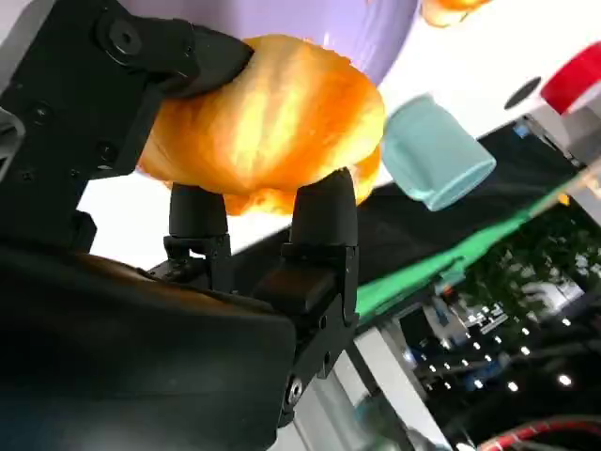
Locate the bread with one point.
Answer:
(268, 131)

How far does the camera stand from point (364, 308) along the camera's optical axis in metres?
0.887

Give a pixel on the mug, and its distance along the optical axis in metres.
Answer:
(437, 156), 0.349 metres

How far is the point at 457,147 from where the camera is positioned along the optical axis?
346 millimetres

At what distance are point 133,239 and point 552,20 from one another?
0.470 meters

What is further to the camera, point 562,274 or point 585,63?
point 562,274

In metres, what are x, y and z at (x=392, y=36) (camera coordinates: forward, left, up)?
(0.240, -0.060, 0.127)

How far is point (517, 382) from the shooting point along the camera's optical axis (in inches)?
160.67

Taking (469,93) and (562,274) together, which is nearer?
(469,93)

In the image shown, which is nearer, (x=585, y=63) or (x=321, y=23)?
(x=321, y=23)

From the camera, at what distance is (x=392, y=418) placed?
1.149 m

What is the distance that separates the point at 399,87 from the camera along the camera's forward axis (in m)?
0.340

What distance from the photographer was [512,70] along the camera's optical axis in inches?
17.31

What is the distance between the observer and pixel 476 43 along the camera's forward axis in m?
0.343

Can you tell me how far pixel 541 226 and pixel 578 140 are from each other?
1914mm

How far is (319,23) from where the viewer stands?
221 mm

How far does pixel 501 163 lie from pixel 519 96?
411 millimetres

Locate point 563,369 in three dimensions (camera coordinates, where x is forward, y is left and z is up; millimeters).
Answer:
(3726, -2691, -1441)

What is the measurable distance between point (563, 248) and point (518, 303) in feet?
2.072
